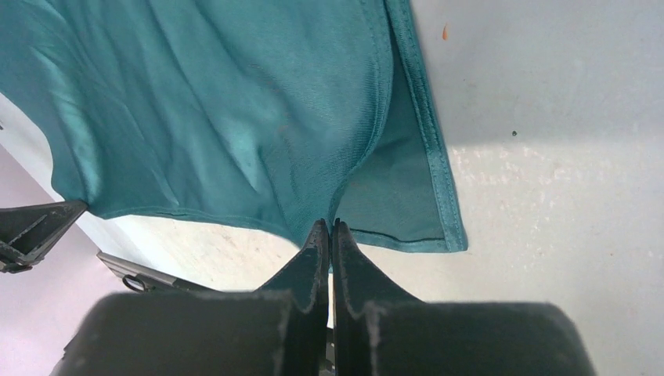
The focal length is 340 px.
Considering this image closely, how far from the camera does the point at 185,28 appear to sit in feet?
0.600

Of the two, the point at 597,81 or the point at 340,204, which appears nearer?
the point at 597,81

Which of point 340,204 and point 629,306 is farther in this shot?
point 340,204

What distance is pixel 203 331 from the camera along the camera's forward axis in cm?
3.1

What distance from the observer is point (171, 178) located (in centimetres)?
30.2

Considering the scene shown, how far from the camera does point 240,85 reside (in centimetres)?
18.6

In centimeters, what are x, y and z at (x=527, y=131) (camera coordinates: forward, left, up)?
(12.1, -7.0, 2.1)

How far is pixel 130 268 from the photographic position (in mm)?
658

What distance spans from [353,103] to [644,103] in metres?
0.100

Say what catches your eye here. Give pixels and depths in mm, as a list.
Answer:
- napkin [219, 117]: 213 mm

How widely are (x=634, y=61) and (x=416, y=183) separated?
88mm

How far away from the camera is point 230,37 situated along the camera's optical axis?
0.169m

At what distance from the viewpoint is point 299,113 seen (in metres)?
0.174

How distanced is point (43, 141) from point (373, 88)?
515 mm

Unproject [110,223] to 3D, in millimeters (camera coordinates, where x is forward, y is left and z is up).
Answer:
(529, 354, -56)

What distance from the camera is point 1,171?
0.663m

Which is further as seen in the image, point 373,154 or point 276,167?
point 276,167

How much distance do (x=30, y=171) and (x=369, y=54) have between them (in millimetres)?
755
